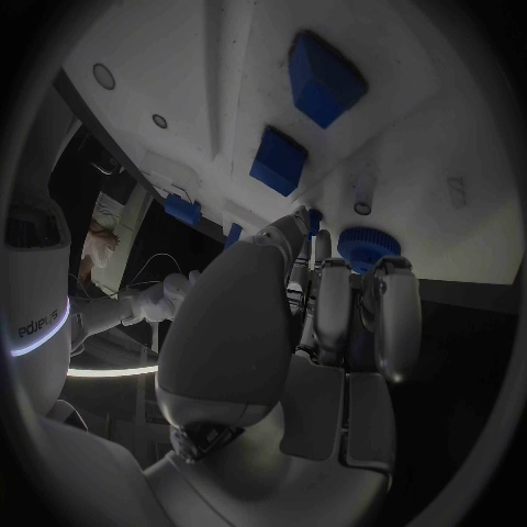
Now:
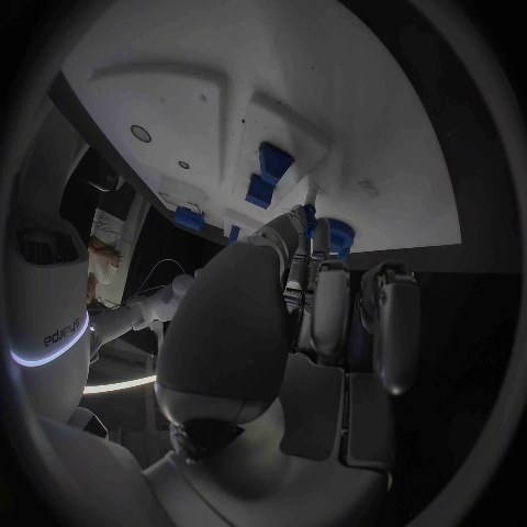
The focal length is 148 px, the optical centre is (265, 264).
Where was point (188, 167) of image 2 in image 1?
[166, 125]
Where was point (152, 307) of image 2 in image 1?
[141, 305]
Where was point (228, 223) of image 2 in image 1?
[228, 219]
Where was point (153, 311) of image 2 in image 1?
[142, 309]
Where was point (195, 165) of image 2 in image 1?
[175, 124]
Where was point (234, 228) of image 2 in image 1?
[235, 227]
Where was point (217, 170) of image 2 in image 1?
[206, 127]
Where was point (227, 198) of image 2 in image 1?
[226, 183]
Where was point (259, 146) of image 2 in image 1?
[287, 53]
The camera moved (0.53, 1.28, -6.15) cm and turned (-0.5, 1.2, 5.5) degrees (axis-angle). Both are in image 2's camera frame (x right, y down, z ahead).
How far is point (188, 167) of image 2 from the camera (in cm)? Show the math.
Match in image 1: (166, 125)
Lens distortion: too large to triangulate
Depth ≈ 12.9 cm
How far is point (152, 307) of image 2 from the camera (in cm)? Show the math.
Match in image 1: (141, 305)
Lens distortion: too large to triangulate
Depth ≈ 47.7 cm
